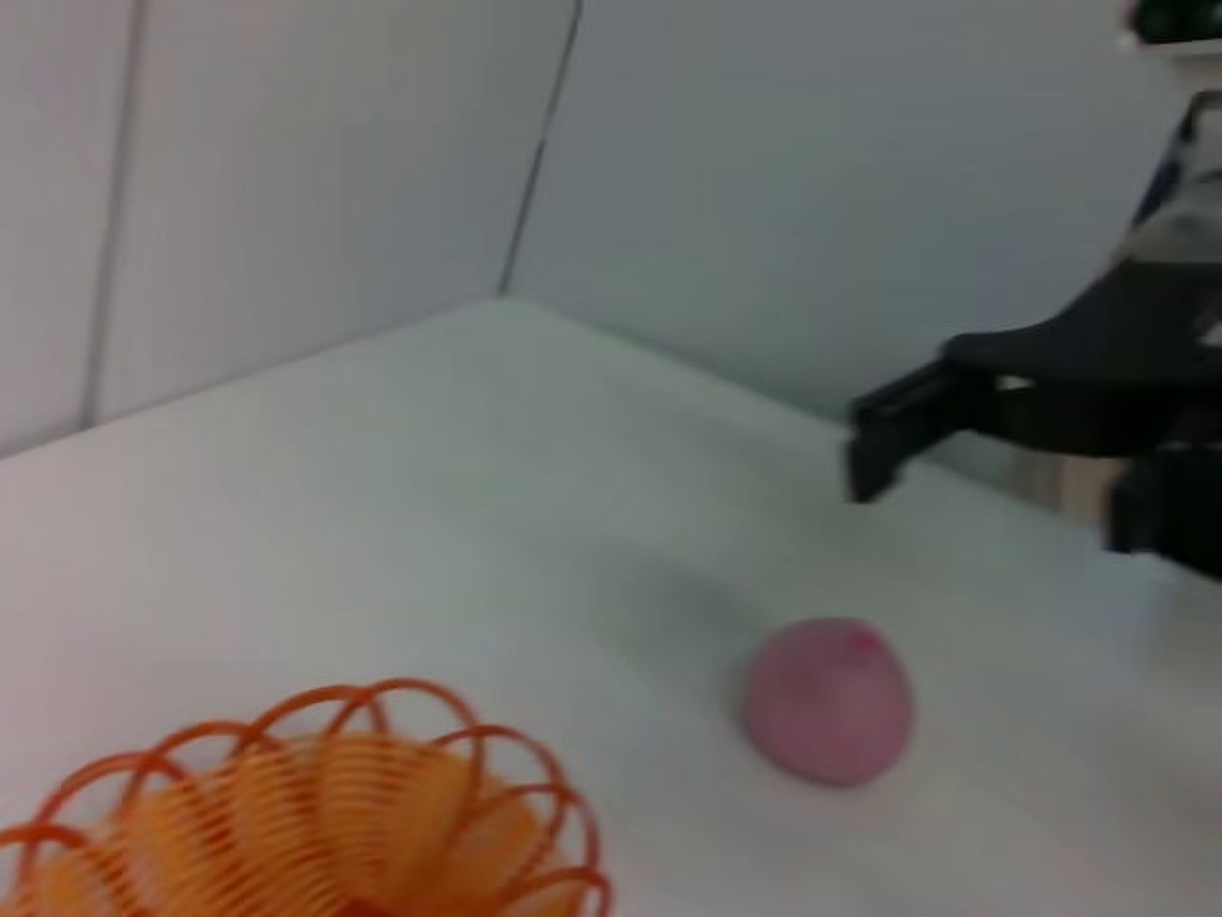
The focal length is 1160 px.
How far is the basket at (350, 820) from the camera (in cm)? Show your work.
Physical span ≈ 13.7 cm
Opposite edges: (48, 798), (581, 798)
Apparent span = 581 − 48 = 533 px
Distance from the camera = focal length × physical span / apparent span = 1160 × 13.7 / 533 = 29.8 cm
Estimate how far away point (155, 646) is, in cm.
39.4
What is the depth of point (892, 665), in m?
0.433
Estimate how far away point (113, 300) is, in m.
0.495
